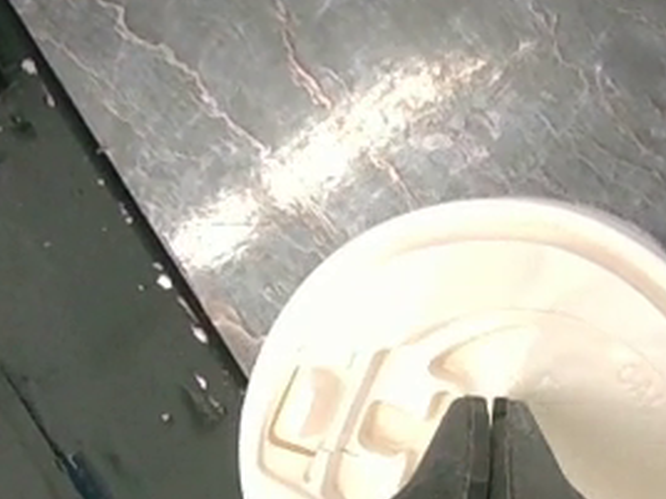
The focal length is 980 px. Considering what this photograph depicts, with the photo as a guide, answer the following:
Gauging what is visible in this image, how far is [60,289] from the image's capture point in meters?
0.31

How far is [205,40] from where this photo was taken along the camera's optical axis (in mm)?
292

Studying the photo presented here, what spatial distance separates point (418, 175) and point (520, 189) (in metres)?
0.03

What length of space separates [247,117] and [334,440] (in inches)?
5.78

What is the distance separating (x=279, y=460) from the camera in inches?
6.46

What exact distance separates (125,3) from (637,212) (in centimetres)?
16.0

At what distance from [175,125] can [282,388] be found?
0.15m

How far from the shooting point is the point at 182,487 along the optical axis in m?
0.30

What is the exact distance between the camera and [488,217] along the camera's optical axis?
15.3 centimetres

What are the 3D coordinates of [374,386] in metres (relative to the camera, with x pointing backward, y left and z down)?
(-0.160, -0.007, 0.022)

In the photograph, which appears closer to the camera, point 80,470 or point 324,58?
point 324,58

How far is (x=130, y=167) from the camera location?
302mm

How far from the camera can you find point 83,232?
1.005 ft

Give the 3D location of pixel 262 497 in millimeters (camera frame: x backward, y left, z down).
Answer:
(-164, 11, 41)

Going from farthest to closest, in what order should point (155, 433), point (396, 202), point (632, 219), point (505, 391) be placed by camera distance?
point (155, 433)
point (396, 202)
point (632, 219)
point (505, 391)

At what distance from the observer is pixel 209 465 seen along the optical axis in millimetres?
298

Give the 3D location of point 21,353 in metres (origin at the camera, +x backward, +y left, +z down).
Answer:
(-0.314, 0.093, 0.032)

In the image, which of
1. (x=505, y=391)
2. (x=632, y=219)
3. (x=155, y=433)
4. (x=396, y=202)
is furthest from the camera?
(x=155, y=433)

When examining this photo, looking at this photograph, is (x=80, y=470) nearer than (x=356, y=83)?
No

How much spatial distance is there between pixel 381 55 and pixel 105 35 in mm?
84

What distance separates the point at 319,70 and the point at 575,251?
0.15 metres

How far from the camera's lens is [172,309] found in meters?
0.30

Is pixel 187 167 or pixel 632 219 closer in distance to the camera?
pixel 632 219
